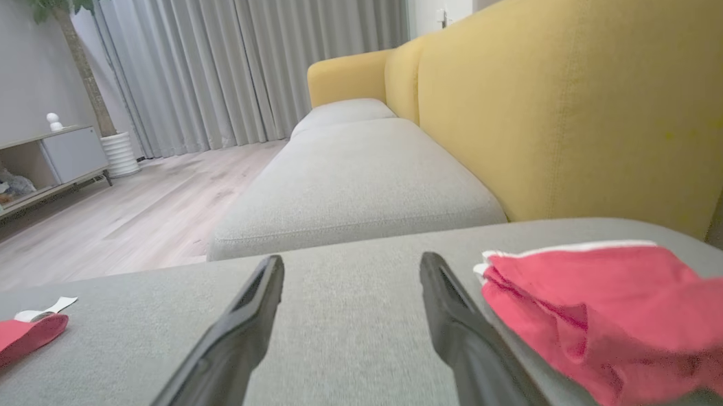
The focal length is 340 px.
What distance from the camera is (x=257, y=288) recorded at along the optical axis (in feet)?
0.302

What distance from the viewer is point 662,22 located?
45.1cm

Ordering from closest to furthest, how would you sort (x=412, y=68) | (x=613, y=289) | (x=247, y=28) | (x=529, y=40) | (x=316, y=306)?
(x=613, y=289) < (x=316, y=306) < (x=529, y=40) < (x=412, y=68) < (x=247, y=28)

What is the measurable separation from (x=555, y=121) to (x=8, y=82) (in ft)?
10.904

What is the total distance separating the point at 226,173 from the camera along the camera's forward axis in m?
2.526

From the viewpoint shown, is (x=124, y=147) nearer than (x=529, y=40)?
No

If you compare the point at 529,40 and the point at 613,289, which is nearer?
the point at 613,289

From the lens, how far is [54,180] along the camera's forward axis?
7.169ft

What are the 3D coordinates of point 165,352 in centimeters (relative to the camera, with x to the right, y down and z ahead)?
(-16.1, 12.2, 25.9)

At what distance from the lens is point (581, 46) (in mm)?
477

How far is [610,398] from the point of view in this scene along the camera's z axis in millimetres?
169

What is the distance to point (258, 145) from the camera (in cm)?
348.5

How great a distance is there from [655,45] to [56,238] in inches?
94.13

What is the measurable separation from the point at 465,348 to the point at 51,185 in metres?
3.010

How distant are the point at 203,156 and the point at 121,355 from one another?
3482mm

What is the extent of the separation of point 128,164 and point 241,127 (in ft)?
3.728

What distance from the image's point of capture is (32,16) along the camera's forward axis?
2511mm

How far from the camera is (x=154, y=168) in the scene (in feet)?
10.193

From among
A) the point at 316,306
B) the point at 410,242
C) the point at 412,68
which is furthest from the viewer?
the point at 412,68

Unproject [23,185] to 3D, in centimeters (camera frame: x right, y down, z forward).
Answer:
(-221.9, -12.5, 208.6)

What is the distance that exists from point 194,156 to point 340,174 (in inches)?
123.34

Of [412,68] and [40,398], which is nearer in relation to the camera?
[40,398]

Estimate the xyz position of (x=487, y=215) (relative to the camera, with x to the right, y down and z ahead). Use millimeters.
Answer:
(222, 23, 605)
